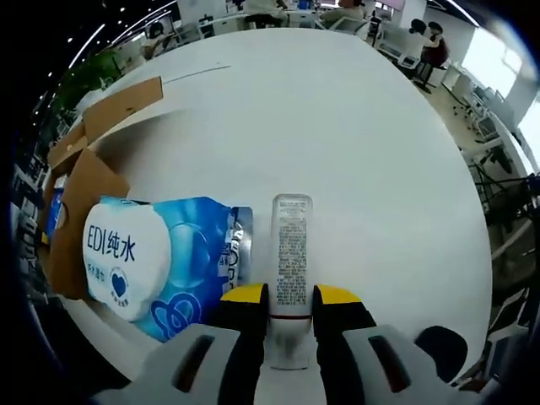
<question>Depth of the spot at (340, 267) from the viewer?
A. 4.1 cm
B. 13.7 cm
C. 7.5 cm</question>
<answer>B</answer>
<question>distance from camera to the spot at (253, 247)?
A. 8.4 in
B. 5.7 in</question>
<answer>B</answer>
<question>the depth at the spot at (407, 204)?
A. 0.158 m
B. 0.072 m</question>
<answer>A</answer>
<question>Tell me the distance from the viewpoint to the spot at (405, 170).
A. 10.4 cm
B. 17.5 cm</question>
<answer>B</answer>
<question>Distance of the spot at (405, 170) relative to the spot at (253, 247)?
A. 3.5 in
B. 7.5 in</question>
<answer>B</answer>
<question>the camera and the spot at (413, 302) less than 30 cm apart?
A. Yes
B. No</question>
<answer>A</answer>
